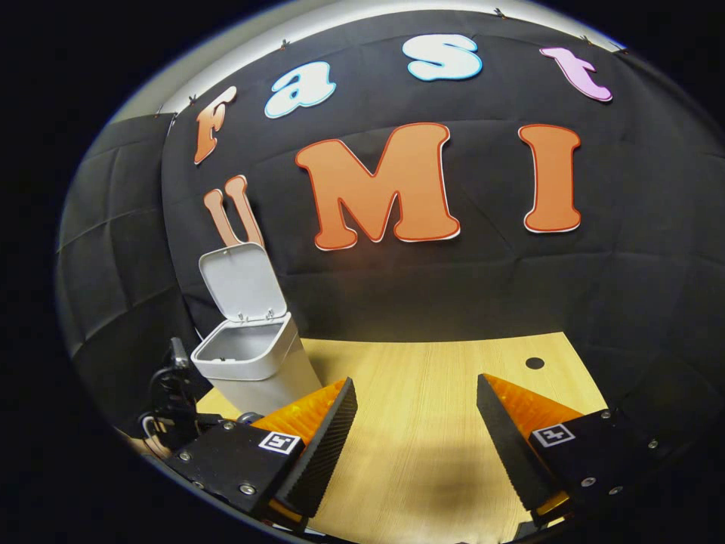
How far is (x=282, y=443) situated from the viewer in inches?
2.49

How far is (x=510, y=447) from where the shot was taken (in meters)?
0.060

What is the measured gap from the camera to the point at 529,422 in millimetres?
64

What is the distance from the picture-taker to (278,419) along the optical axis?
0.292 ft

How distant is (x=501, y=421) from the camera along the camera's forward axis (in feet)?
0.265

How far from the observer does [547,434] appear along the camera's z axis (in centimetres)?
4.7
